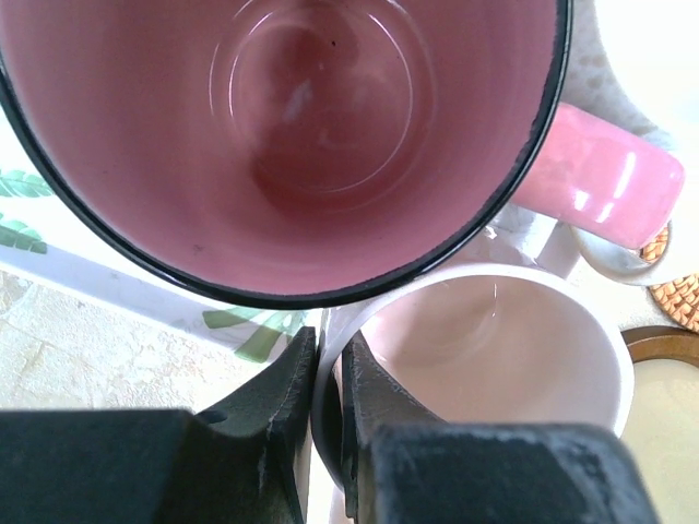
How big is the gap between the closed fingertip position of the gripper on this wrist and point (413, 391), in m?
0.05

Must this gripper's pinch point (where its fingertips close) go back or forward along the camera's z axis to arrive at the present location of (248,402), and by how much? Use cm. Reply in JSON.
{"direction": "back", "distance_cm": 6.6}

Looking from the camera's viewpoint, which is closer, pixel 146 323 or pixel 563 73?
pixel 563 73

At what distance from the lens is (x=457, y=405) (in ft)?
0.54

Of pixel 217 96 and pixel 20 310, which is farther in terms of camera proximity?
pixel 20 310

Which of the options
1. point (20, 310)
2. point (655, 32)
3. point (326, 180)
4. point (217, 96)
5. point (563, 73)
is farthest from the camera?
point (20, 310)

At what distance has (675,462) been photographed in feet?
0.73

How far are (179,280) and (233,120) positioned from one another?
0.10m

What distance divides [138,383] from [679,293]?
0.892 ft

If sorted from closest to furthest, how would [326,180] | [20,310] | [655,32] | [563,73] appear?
[563,73]
[655,32]
[326,180]
[20,310]

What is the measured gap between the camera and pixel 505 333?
168mm

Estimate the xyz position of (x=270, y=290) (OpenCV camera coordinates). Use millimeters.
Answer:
(-15, 4, 74)

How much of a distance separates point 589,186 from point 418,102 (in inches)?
3.64

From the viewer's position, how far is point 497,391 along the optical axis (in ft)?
0.52

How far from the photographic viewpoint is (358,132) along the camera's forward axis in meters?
0.17

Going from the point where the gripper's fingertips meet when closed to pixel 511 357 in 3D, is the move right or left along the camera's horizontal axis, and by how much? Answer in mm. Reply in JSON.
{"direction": "right", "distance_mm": 68}

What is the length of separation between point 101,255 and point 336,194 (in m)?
0.11

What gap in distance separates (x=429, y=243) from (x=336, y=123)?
0.360 feet

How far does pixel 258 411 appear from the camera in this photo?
77mm

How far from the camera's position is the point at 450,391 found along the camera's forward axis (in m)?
0.17

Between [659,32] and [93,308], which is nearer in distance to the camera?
[659,32]

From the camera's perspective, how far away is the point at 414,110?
6.34 inches

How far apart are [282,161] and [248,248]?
0.09 m

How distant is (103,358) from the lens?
0.21 m

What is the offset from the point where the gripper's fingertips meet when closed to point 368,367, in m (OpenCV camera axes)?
(0.012, 0.000, -0.045)

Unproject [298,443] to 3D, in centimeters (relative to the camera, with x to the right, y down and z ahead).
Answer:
(-1.0, 3.3, 7.8)

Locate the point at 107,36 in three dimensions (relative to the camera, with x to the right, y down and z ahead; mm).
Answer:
(-45, -42, 77)
